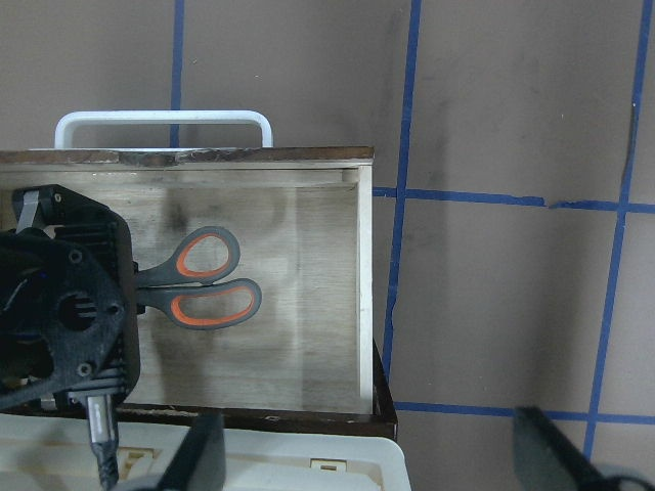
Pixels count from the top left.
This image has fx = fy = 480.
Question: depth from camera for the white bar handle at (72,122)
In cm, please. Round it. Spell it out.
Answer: Thirty-seven centimetres

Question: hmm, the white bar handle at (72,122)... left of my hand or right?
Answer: Left

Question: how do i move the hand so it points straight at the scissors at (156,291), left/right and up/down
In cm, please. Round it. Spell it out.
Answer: Left fourteen centimetres, up zero centimetres

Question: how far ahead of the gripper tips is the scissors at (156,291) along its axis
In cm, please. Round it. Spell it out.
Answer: Nineteen centimetres

